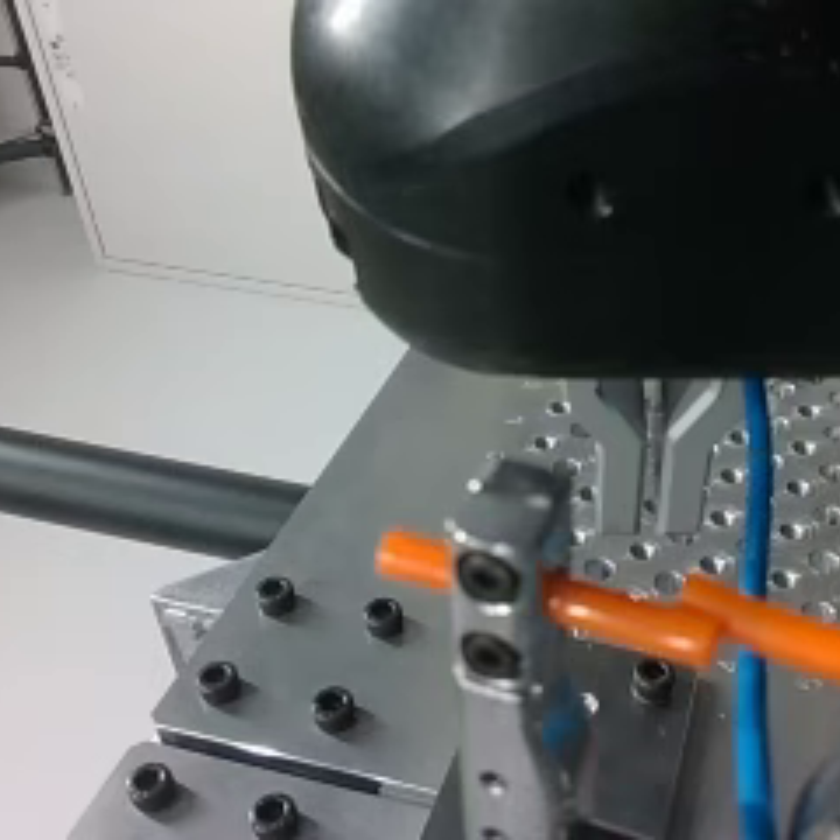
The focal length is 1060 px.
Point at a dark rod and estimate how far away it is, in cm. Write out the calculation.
Pixel: (120, 495)
Opposite edges: (46, 519), (60, 444)
Span in pixels = sqrt((60 - 46)^2 + (519 - 444)^2) = 76 px
Physical span ≈ 2.7 cm
Depth = focal length * physical span / span in pixels = 1060 * 2.7 / 76 = 37.7 cm
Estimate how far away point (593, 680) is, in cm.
26.1
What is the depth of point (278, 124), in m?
1.542
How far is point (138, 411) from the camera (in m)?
1.517
